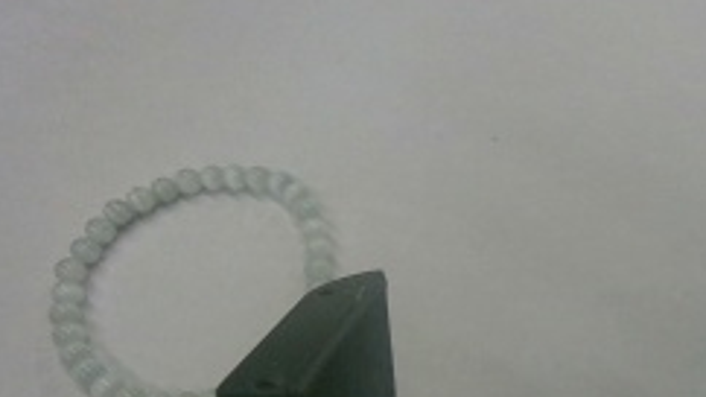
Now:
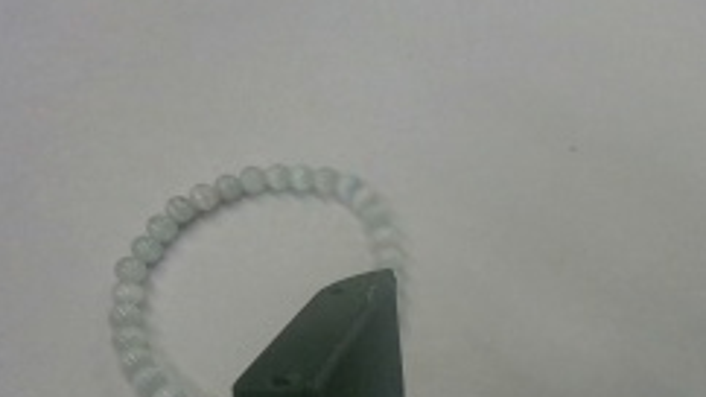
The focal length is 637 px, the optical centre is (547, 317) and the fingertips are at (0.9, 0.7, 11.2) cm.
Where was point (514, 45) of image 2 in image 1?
[444, 47]
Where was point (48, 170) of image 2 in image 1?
out of view
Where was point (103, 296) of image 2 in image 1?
[43, 296]
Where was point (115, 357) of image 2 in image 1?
[56, 353]
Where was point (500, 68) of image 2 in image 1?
[429, 69]
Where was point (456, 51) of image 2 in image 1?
[386, 54]
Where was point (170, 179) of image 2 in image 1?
[107, 183]
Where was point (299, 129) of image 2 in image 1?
[232, 133]
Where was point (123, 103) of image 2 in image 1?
[62, 115]
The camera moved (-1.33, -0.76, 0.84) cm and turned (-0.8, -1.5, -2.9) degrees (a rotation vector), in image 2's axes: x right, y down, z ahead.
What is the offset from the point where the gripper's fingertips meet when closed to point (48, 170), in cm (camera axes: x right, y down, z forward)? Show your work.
Match in image 1: out of view, so can't triangulate
Estimated depth: about 14.9 cm
Right of the camera = (x - centre x) * depth / focal length = (48 - 547) * 14.9 / 637 = -11.7 cm
Down from the camera = (y - centre y) * depth / focal length = (170 - 317) * 14.9 / 637 = -3.4 cm
Offset = (right, down, depth) - fingertips = (-11.7, -3.4, 14.9) - (0.9, 0.7, 11.2) = (-12.6, -4.1, 3.7) cm
Between the fingers? no
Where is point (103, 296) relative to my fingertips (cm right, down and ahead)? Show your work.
Match in image 1: (43, 296)
Lens distortion: small
With the camera's turn undone = (43, 296) rotated by (0.8, 1.5, 2.9) degrees = (71, 263)
Shift in y = 263 - 296 = -33 px
Pixels from centre = 263 - 317 = -54 px
Depth = (focal length * move down - pixels from centre * move ahead) / shift = (637 * (-0.76) - (-54) * 0.84) / (-33) = (-484.12 - (-45.36)) / (-33) = -438.76 / (-33) = 13.3 cm
Right of the camera = (x - centre x) * depth / focal length = (103 - 547) * 13.3 / 637 = -9.3 cm
Down from the camera = (y - centre y) * depth / focal length = (296 - 317) * 13.3 / 637 = -0.4 cm
Offset = (right, down, depth) - fingertips = (-9.3, -0.4, 13.3) - (0.9, 0.7, 11.2) = (-10.2, -1.1, 2.1) cm
Between the fingers? no
